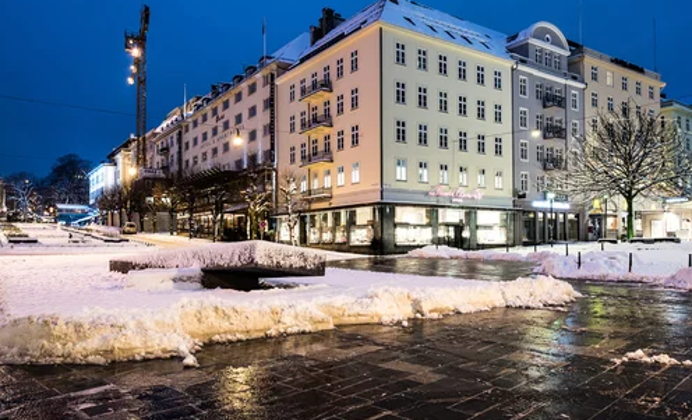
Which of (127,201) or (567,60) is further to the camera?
(127,201)

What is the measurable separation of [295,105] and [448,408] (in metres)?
45.4

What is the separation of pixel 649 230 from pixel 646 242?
23425mm

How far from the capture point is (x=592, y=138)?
47406mm

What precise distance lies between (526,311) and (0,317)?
10234 mm

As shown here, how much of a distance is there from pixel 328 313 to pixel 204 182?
51133mm

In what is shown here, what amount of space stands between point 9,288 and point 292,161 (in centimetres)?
3574

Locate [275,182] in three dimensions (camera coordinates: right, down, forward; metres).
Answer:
(-6.94, -2.74, 50.32)

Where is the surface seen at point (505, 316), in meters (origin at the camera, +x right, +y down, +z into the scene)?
(3.18, 2.12, 10.30)

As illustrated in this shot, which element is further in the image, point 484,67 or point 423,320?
point 484,67

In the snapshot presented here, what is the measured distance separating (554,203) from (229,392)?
49627 mm

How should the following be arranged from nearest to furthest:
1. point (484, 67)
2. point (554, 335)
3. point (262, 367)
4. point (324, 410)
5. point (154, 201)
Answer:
point (324, 410) → point (262, 367) → point (554, 335) → point (484, 67) → point (154, 201)

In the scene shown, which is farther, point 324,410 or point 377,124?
point 377,124

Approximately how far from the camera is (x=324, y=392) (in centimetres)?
539

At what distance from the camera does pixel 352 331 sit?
28.7 ft

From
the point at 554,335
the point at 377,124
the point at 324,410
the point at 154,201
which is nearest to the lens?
the point at 324,410

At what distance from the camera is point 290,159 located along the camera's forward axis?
4872 cm

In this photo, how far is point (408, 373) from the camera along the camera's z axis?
20.2 ft

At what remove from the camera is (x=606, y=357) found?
6.92m

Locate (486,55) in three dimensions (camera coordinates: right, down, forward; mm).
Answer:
(11965, -13234, 44260)

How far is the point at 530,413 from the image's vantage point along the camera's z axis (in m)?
4.75

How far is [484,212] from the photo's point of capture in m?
44.3

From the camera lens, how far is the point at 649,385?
5.65 m
